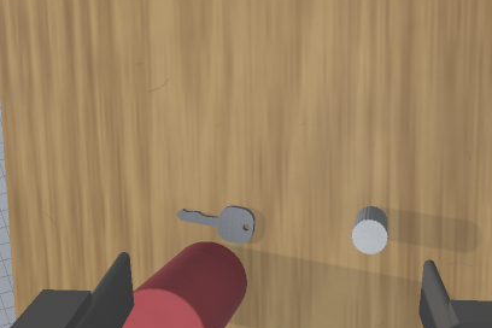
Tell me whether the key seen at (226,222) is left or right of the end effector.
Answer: left
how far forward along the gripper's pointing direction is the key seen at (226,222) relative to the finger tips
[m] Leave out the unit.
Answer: 0.111
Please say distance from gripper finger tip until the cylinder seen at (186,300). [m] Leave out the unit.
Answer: 0.076
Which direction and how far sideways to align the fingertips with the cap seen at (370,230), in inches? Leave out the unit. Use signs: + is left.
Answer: -1.7
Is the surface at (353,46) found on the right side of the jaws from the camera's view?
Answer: yes
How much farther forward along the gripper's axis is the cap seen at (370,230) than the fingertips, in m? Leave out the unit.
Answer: 0.077
